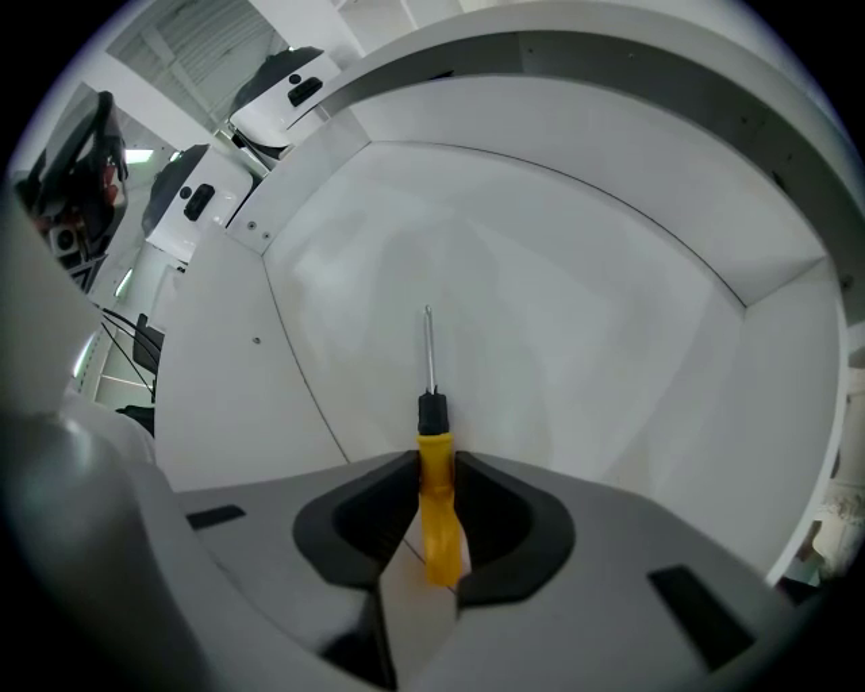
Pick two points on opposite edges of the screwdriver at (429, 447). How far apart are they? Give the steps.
Actual span ≈ 2.0 cm
Endpoints: (417, 449), (452, 446)
Span in the image = √((452 − 417)² + (449 − 446)²) = 35 px
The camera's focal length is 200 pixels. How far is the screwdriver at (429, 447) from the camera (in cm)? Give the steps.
Distance = focal length × actual span ÷ span in the image = 200 × 2.0 ÷ 35 = 11.4 cm
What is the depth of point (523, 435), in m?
0.109
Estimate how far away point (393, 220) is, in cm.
17.9
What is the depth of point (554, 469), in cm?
9.9
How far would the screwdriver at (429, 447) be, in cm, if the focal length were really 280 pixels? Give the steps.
Distance = focal length × actual span ÷ span in the image = 280 × 2.0 ÷ 35 = 16.0 cm
